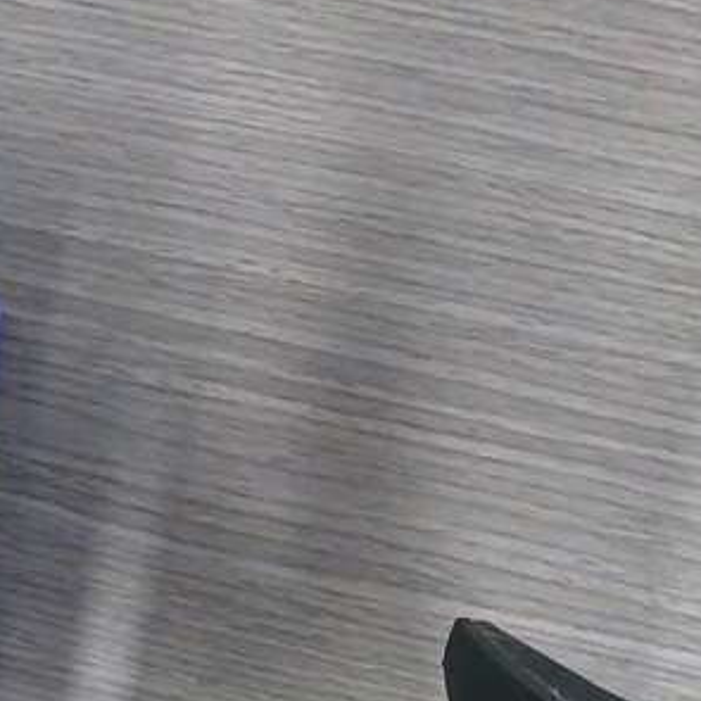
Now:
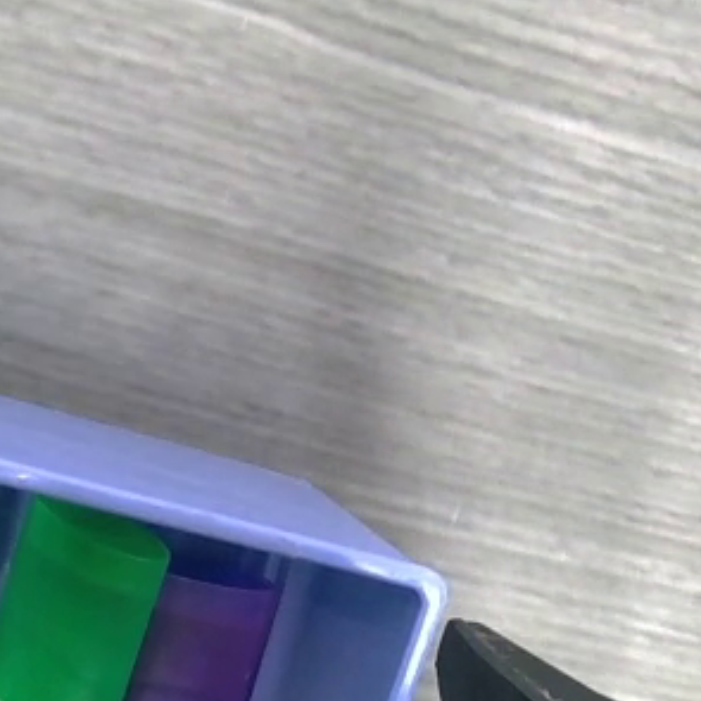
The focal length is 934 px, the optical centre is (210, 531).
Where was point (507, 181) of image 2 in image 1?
[241, 618]
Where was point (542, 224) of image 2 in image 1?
[273, 651]
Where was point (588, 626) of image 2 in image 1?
out of view
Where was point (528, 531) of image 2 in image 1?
out of view
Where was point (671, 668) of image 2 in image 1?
out of view
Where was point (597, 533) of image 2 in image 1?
out of view
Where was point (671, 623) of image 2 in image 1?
out of view
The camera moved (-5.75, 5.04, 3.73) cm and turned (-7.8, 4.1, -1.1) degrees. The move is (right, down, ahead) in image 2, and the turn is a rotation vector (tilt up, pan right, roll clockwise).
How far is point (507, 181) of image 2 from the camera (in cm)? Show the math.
Same point in image 1: (241, 618)
Lens distortion: small
Without the rotation = (241, 618) rotated by (7.8, -4.1, 1.1) degrees = (174, 490)
Disparity in x = 174 - 507 = -333 px
Pixels from centre = 174 - 210 = -36 px
Depth = (focal length · move right - pixels from centre · move ahead) / disparity = (934 · (-5.75) - (-36) · 3.73) / (-333) = (-5370.5 - (-134.28)) / (-333) = -5236.22 / (-333) = 15.7 cm
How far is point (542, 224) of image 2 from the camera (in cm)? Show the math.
Same point in image 1: (273, 651)
Lens distortion: small
Without the rotation = (273, 651) rotated by (7.8, -4.1, 1.1) degrees = (205, 524)
Disparity in x = 205 - 542 = -337 px
Pixels from centre = 205 - 210 = -5 px
Depth = (focal length · move right - pixels from centre · move ahead) / disparity = (934 · (-5.75) - (-5) · 3.73) / (-337) = (-5370.5 - (-18.65)) / (-337) = -5351.85 / (-337) = 15.9 cm
